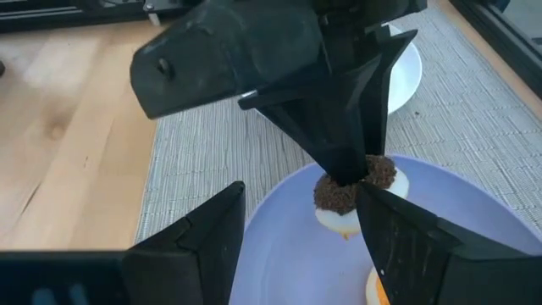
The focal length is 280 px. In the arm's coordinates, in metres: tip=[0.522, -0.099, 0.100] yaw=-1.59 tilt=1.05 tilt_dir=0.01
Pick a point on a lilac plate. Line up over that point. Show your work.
Lilac plate: pixel (301, 267)
Where the gripper would land: (296, 199)
Gap right in the image ≈ 0.007 m
Gap up in the image ≈ 0.004 m
Image right, in the arm's axes = (cos(yaw), sin(yaw)) = (cos(-1.59), sin(-1.59)) = (-0.019, -1.000)
Image up, in the arm's axes = (-sin(yaw), cos(yaw)) = (1.000, -0.019)
Move = gap right × image right + gap up × image up = 0.007 × (-0.019, -1.000) + 0.004 × (1.000, -0.019) = (0.004, -0.007) m
Goal = tip + move = (0.522, -0.099) + (0.004, -0.007) = (0.526, -0.106) m
Length of the move = √(0.004² + (-0.007)²) = 0.008 m
Already lined up (within 0.02 m)? 0.008 < 0.02, so yes
